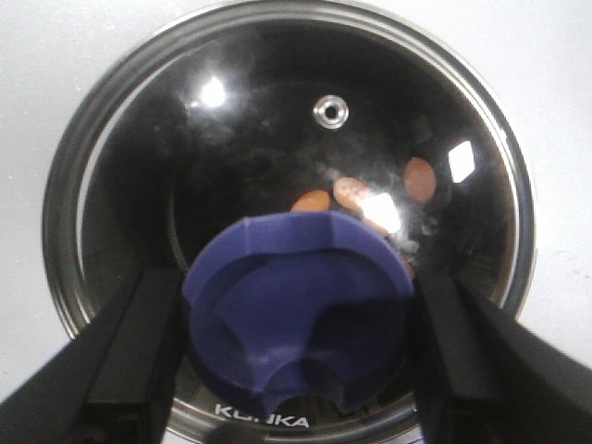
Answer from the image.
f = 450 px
Edge to edge, the blue knob spans 1.9 inches.
The blue knob appears at a camera distance of 3.9 inches.
